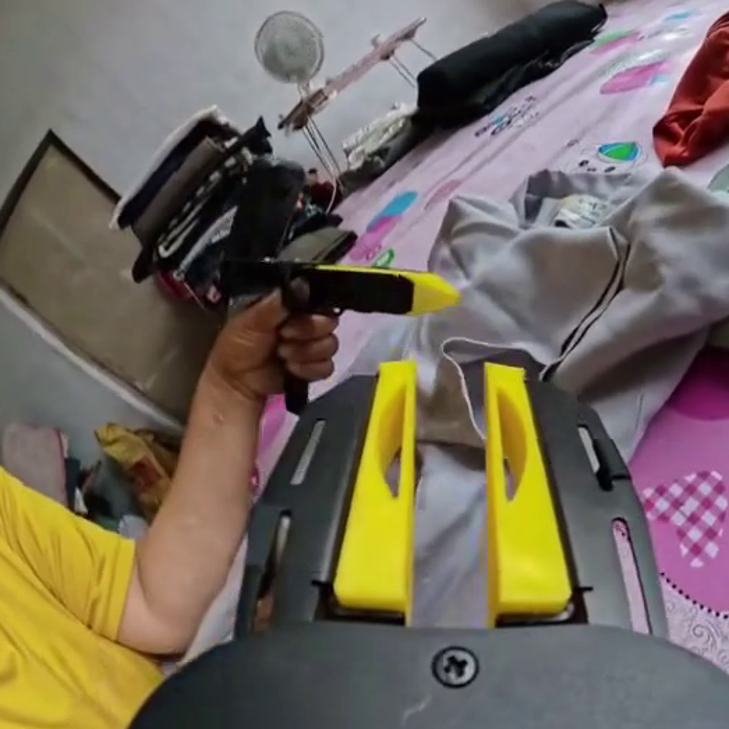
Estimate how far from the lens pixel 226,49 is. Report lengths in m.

1.372 m

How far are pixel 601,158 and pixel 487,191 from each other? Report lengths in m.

0.153 m

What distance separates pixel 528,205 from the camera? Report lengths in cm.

32.1 cm

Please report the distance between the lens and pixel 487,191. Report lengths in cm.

44.4 cm

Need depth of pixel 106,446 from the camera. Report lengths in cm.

183.9 cm

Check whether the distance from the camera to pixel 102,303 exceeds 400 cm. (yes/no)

no

